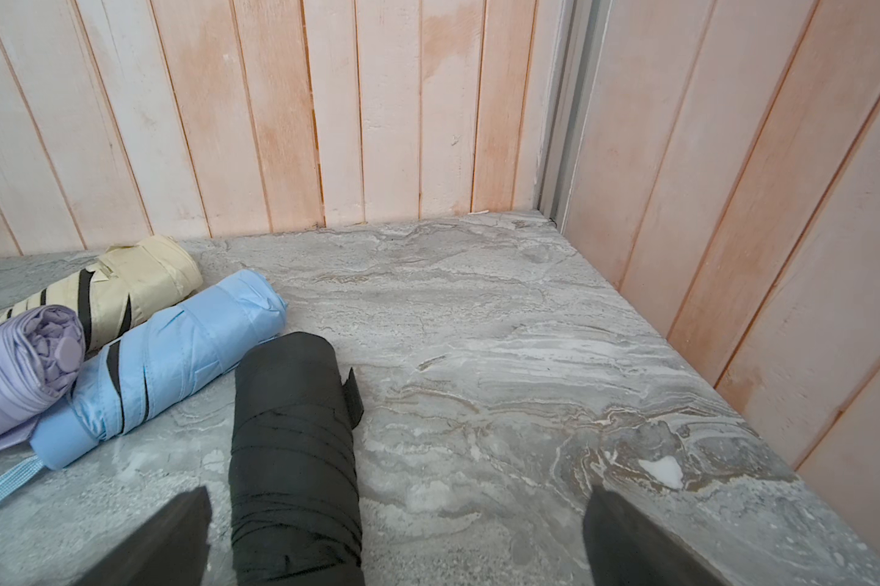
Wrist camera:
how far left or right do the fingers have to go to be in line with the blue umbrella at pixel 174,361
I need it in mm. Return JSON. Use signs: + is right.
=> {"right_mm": -142}
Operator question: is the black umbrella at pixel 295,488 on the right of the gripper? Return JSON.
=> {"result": false}
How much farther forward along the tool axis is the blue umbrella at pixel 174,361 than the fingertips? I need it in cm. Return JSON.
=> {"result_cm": 14.3}
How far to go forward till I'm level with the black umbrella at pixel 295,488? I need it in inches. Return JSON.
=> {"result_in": 2.7}
